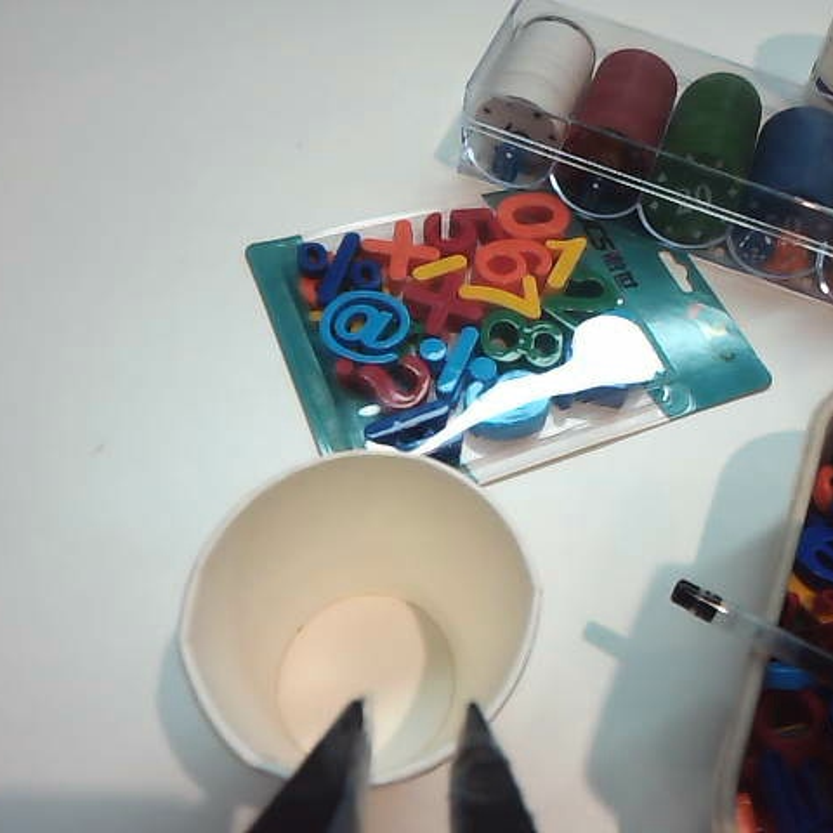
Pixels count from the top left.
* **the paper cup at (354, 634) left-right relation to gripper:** left
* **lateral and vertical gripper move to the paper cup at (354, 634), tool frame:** left: 3.4 cm and down: 9.8 cm
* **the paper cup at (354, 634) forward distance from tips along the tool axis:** 11.6 cm
